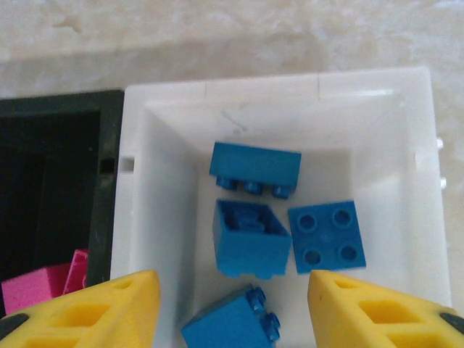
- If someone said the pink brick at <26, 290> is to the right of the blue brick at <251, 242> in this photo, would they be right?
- No.
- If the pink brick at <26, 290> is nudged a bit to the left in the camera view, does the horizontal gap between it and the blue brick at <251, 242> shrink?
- No.
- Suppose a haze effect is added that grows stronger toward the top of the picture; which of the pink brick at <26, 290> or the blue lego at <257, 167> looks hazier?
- The blue lego.
